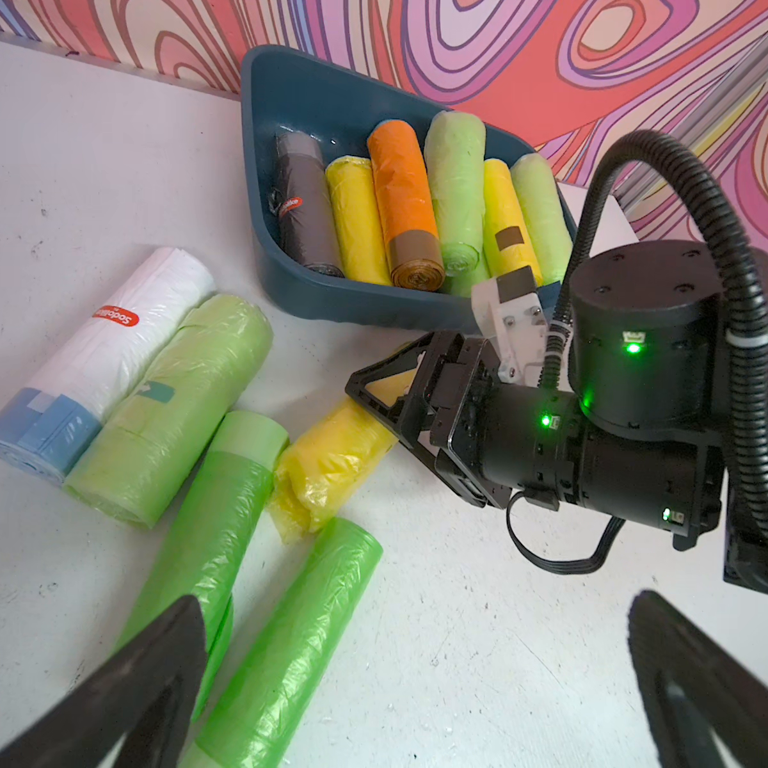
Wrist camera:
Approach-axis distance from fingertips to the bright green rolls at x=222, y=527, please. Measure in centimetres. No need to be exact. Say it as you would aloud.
Eleven centimetres
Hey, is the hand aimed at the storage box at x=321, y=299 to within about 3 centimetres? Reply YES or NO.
NO
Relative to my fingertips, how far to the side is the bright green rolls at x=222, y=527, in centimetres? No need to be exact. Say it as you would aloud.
Left: ten centimetres
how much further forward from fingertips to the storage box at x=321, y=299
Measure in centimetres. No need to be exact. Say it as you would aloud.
Twenty-four centimetres
